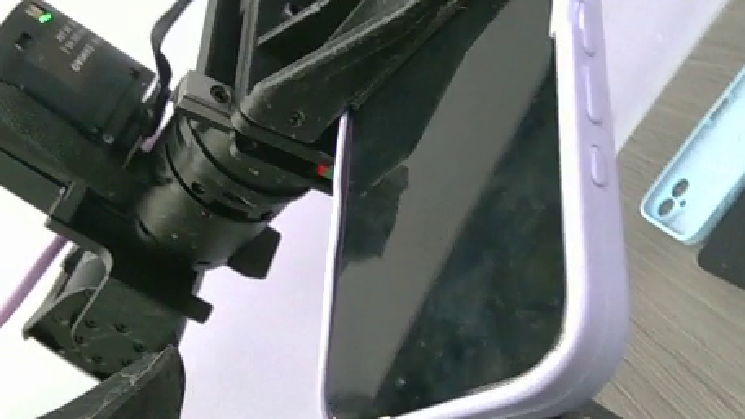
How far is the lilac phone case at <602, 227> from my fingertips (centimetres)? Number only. 6.6
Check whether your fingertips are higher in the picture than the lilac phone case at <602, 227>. no
